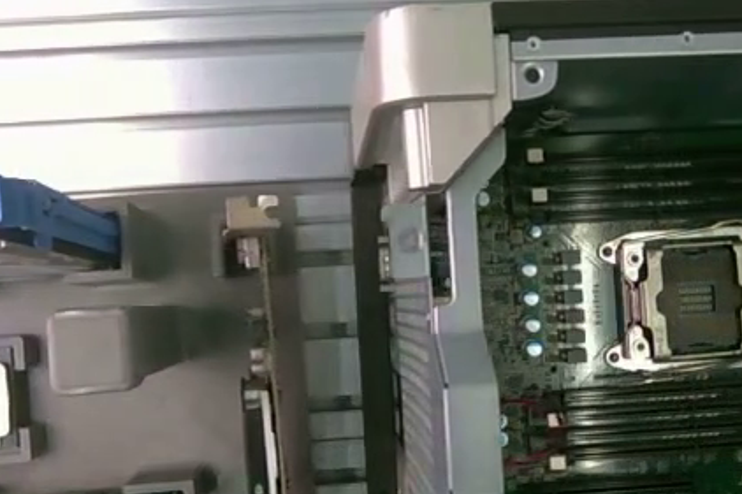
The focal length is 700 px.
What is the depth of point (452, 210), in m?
0.230
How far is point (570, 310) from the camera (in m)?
0.361
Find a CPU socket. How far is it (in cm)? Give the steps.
Pixel: (695, 285)
Opposite edges: (691, 229), (699, 369)
Apparent size = √((699 - 691)² + (369 - 229)²) = 140 px
True size ≈ 7.5 cm
Depth = focal length · true size / apparent size = 700 · 7.5 / 140 = 37.5 cm
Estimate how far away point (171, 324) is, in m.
0.347
